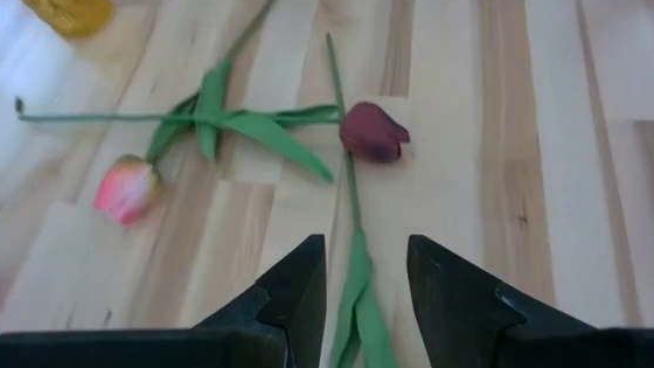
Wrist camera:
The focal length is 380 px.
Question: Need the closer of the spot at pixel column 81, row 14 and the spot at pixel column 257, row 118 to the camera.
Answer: spot at pixel column 257, row 118

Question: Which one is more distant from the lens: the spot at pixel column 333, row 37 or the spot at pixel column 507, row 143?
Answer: spot at pixel column 333, row 37

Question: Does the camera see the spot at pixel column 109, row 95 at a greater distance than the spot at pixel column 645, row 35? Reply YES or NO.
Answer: YES

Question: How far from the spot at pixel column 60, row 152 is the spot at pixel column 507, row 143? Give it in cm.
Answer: 34.9

